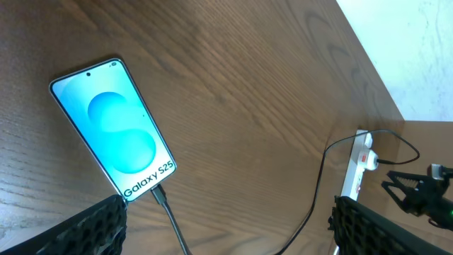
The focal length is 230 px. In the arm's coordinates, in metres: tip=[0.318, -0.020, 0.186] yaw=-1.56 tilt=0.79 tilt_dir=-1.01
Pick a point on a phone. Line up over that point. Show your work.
Phone: pixel (96, 95)
Where the gripper would land: (108, 149)
Error right in the image ≈ -0.009 m
Error up in the image ≈ 0.055 m
Image right, in the arm's axes = (cos(yaw), sin(yaw)) = (cos(-1.56), sin(-1.56)) = (0.011, -1.000)
Image up, in the arm's axes = (-sin(yaw), cos(yaw)) = (1.000, 0.011)
Move = error right * image right + error up * image up = -0.009 * (0.011, -1.000) + 0.055 * (1.000, 0.011) = (0.055, 0.010) m
New position = tip + move = (0.318, -0.020) + (0.055, 0.010) = (0.373, -0.010) m
Length of the move = sqrt(0.055^2 + 0.010^2) = 0.056 m
Lined up already (within 0.02 m)? 0.056 >= 0.02, so no
